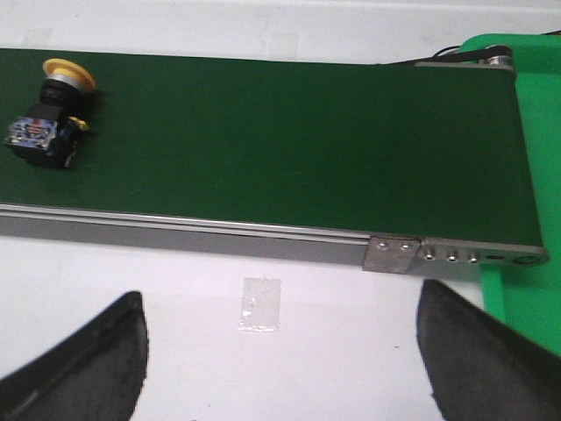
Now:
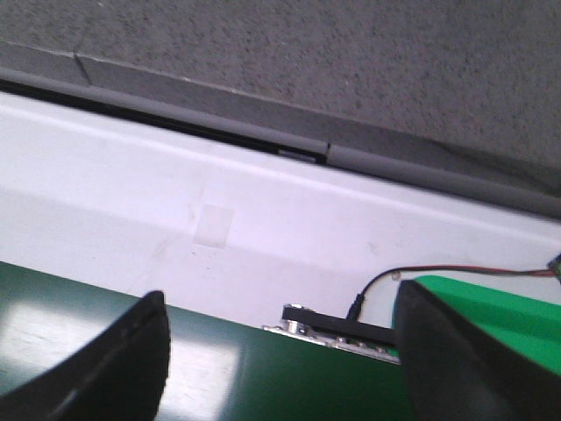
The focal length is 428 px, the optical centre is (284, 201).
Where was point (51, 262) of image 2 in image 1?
hidden
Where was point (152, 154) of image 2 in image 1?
[218, 7]
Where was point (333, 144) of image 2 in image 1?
out of view
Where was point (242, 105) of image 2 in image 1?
out of view
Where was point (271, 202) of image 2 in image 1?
[328, 22]
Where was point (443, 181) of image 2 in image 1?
out of view
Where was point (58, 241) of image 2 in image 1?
hidden
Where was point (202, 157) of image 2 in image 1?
[261, 2]
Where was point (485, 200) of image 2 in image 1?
out of view
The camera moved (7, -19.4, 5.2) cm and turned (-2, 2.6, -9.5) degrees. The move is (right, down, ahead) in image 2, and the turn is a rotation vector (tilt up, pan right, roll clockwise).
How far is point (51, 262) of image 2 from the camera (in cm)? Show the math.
Same point in image 1: hidden, so can't triangulate
Estimated depth ~ 35.2 cm
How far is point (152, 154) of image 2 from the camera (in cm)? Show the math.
Same point in image 1: (218, 7)
Lens distortion: small
Without the rotation = (218, 7) rotated by (2, -2.6, 9.5) degrees = (232, -23)
Parallax in y = -23 - 154 = -177 px
Pixels from centre = -23 - 201 = -224 px
Depth = (focal length * move down - pixels from centre * move ahead) / parallax = (428 * (-19.4) - (-224) * 5.2) / (-177) = (-8303.2 - (-1164.8)) / (-177) = -7138.4 / (-177) = 40.3 cm
